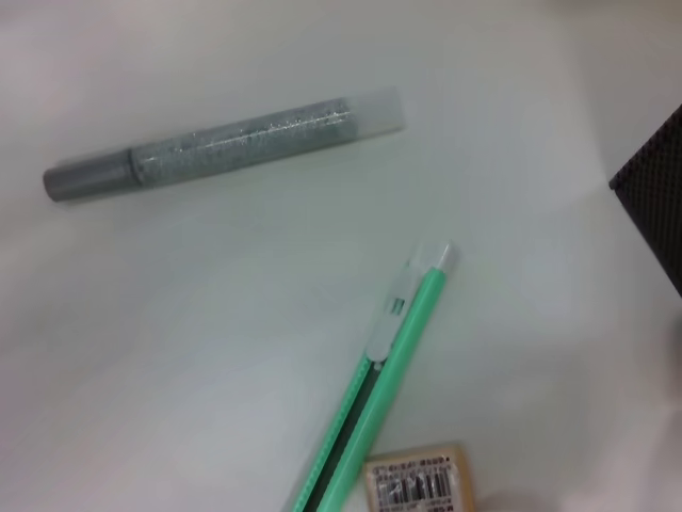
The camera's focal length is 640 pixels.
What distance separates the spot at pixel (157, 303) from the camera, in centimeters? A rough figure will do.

The depth is 23 centimeters.

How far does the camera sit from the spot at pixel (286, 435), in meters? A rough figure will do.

0.22 meters.

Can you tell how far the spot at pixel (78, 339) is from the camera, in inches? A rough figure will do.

9 inches or so.

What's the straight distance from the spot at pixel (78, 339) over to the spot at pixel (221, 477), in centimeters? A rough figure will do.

Estimated: 7 centimeters.

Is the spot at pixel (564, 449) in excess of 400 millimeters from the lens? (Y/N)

N

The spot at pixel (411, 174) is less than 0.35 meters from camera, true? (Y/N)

Y

